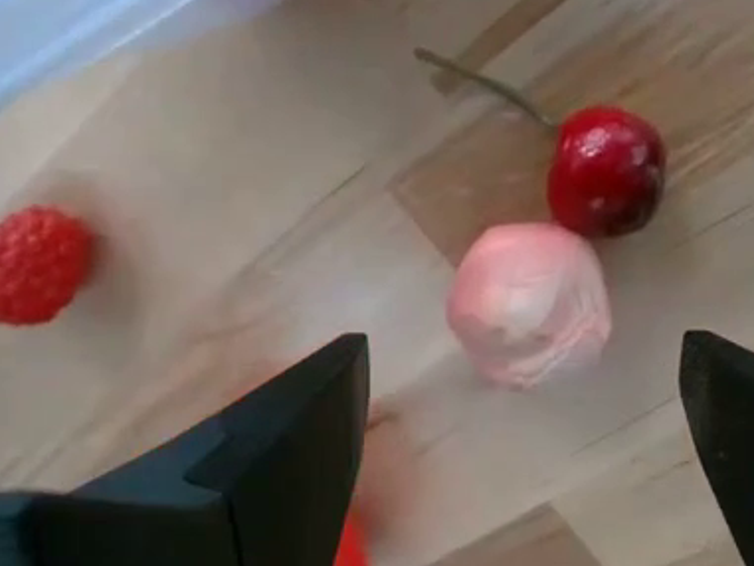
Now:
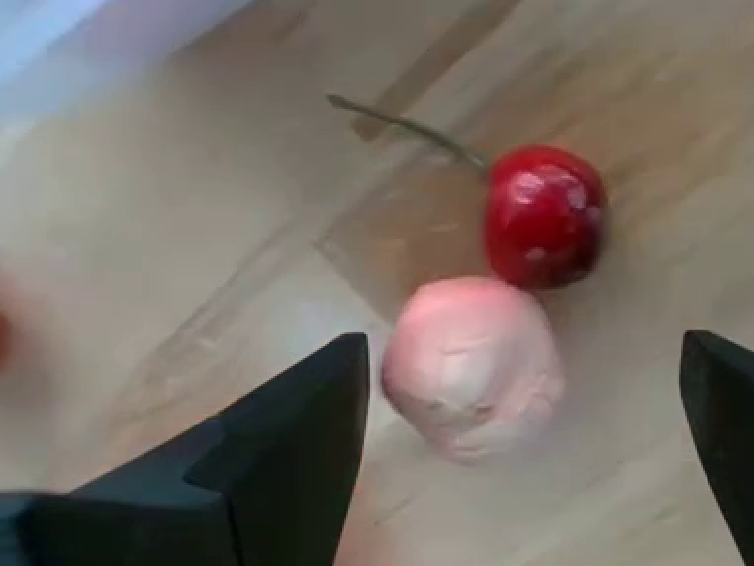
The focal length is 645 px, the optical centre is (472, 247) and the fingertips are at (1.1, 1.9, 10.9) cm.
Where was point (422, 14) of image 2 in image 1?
out of view
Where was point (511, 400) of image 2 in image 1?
[567, 332]
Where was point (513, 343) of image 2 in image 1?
[571, 282]
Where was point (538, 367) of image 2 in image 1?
[591, 306]
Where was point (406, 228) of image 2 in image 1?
[476, 176]
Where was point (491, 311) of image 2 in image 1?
[553, 253]
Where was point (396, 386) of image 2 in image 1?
[463, 313]
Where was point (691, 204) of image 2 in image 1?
[743, 169]
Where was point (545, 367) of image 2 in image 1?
[597, 306]
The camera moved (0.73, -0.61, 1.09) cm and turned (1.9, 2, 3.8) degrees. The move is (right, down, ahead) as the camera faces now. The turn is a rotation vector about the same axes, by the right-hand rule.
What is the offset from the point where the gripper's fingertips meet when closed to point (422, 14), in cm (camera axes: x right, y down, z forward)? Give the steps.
Match in image 1: out of view, so can't triangulate
Depth ≈ 10.9 cm
Right of the camera = (x − centre x) × depth / focal length = (422 − 472) × 10.9 / 645 = -0.8 cm
Down from the camera = (y − centre y) × depth / focal length = (14 − 247) × 10.9 / 645 = -3.9 cm
From the fingertips = (right, down, depth) − fingertips = (-0.8, -3.9, 10.9) − (1.1, 1.9, 10.9) = (-1.9, -5.8, 0.0) cm
Would the fingertips close on that exact spot? no
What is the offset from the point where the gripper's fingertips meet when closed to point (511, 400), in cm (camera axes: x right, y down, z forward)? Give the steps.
Match in image 1: (567, 332)
Lens distortion: small
With the camera's turn undone = (567, 332) rotated by (-1.9, -2, -3.8) degrees = (551, 348)
Shift in y = 348 − 400 = -52 px
Pixels from centre = 348 − 247 = 101 px
Depth = (focal length × move down − pixels from centre × move ahead) / shift = (645 × (-0.61) − 101 × 1.09) / (-52) = (-393.45 − 110.09) / (-52) = -503.54 / (-52) = 9.7 cm
Right of the camera = (x − centre x) × depth / focal length = (511 − 472) × 9.7 / 645 = 0.6 cm
Down from the camera = (y − centre y) × depth / focal length = (400 − 247) × 9.7 / 645 = 2.3 cm
From the fingertips = (right, down, depth) − fingertips = (0.6, 2.3, 9.7) − (1.1, 1.9, 10.9) = (-0.5, 0.4, -1.2) cm
Would the fingertips close on that exact spot? yes
